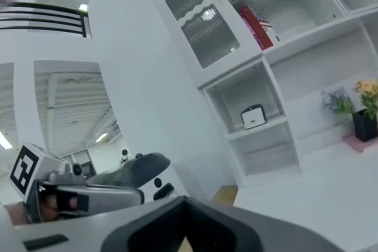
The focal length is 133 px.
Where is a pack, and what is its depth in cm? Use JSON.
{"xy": [253, 117], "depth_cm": 51.1}
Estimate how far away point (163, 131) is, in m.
1.085
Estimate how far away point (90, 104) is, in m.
2.570
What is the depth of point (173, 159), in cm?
110.0
